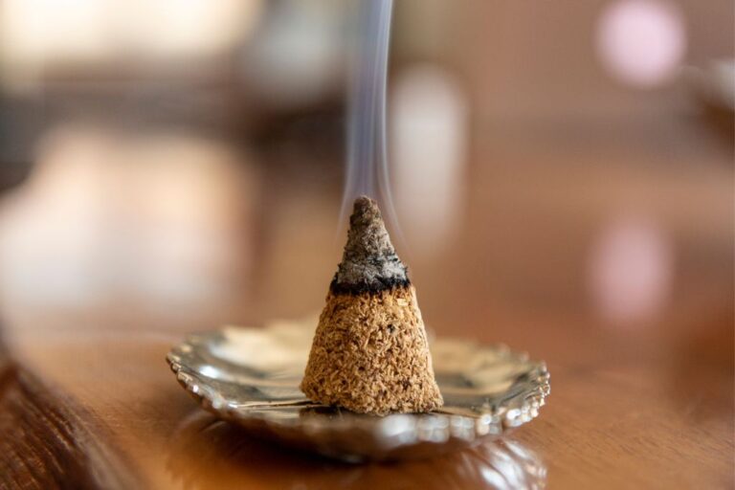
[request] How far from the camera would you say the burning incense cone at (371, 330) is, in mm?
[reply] 236 millimetres
